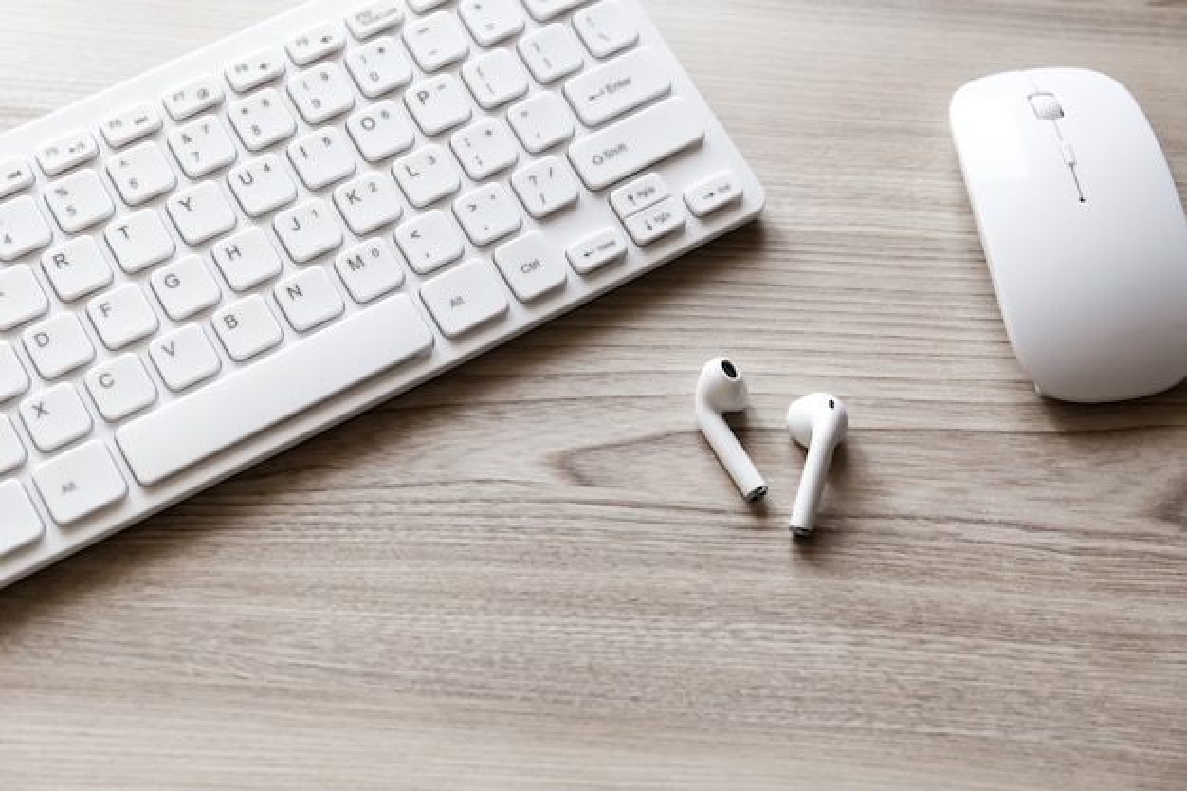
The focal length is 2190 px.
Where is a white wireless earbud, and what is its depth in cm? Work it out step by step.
Pixel: (715, 427)
Opposite edges: (710, 361), (748, 499)
Span in pixels = √((748 − 710)² + (499 − 361)²) = 143 px
Real span ≈ 3.9 cm
Distance from the camera = focal length × real span / span in pixels = 2190 × 3.9 / 143 = 59.7 cm
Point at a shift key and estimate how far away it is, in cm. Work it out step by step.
Pixel: (636, 143)
Opposite edges: (577, 169), (696, 116)
Span in pixels = √((696 − 577)² + (169 − 116)²) = 130 px
Real span ≈ 3.7 cm
Distance from the camera = focal length × real span / span in pixels = 2190 × 3.7 / 130 = 62.3 cm
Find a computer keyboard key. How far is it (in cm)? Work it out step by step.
Pixel: (272, 389)
Opposite edges: (127, 461), (420, 317)
Span in pixels = √((420 − 127)² + (461 − 317)²) = 326 px
Real span ≈ 8.6 cm
Distance from the camera = focal length × real span / span in pixels = 2190 × 8.6 / 326 = 57.8 cm
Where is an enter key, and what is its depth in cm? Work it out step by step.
Pixel: (617, 88)
Opposite edges: (569, 103), (662, 69)
Span in pixels = √((662 − 569)² + (103 − 69)²) = 99 px
Real span ≈ 2.8 cm
Distance from the camera = focal length × real span / span in pixels = 2190 × 2.8 / 99 = 61.9 cm
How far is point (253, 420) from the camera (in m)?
0.577
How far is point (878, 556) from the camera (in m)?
0.586
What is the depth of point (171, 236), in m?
0.592
